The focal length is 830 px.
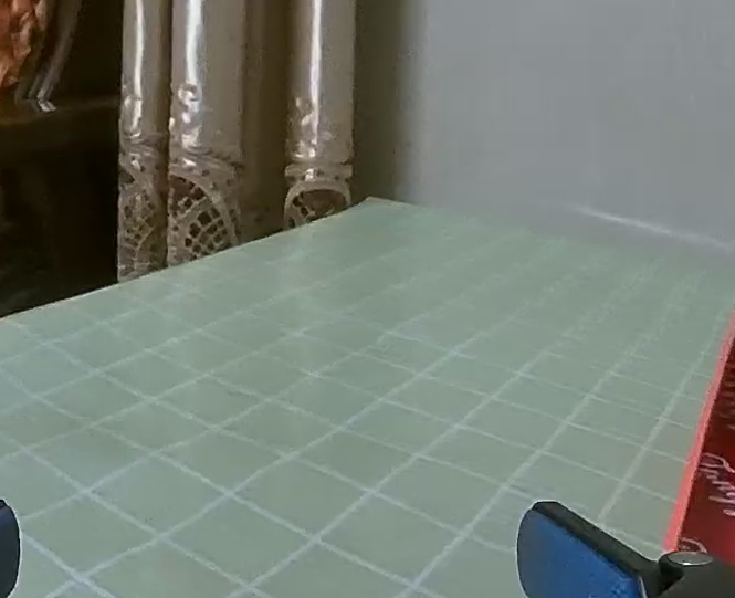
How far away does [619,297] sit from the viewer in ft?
1.713

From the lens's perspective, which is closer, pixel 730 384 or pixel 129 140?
pixel 730 384

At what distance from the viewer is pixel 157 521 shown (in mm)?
260

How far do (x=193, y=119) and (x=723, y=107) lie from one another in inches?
17.34

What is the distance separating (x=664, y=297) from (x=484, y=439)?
25.5 centimetres

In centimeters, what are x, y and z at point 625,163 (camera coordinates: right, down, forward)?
(21.6, -11.2, 66.1)

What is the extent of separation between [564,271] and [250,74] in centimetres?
33.4

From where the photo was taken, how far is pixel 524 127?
0.705 meters

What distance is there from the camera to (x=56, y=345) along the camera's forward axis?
38.1 cm

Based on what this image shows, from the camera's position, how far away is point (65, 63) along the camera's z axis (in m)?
0.770

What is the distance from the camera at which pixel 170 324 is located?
41.8cm

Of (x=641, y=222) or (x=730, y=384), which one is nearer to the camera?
(x=730, y=384)

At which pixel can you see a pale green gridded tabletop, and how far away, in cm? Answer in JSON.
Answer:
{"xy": [272, 410], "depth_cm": 34.3}

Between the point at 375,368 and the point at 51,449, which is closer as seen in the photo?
the point at 51,449

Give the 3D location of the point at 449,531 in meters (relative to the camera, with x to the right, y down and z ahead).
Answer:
(0.029, 0.078, 0.272)

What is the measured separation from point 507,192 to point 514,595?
527mm

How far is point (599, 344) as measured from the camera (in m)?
0.443

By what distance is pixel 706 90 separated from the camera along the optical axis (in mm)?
607
